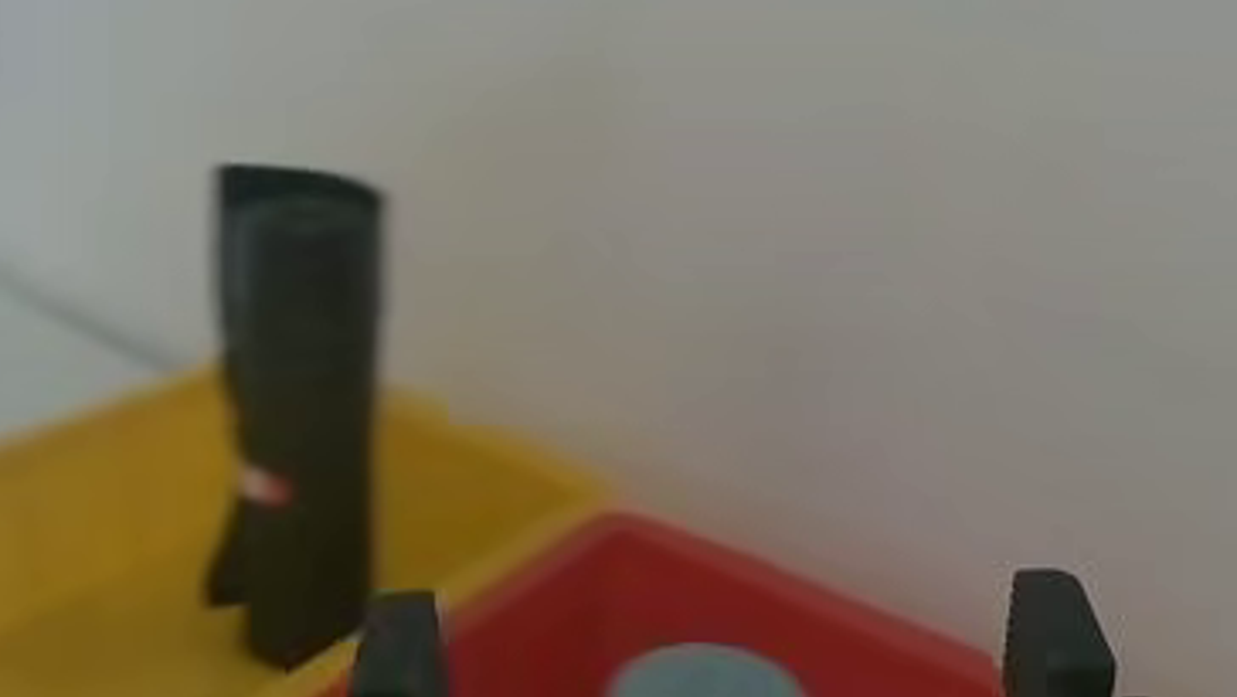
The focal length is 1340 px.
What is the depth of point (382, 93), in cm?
50.7
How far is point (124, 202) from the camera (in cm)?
62.6
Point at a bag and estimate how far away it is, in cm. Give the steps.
Location: (290, 426)
Endpoints: (231, 416), (374, 421)
Apparent size = √((374 - 231)² + (421 - 416)²) = 143 px
Actual size ≈ 4.1 cm
Distance = focal length × actual size / apparent size = 1340 × 4.1 / 143 = 38.4 cm
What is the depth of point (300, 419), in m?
0.388
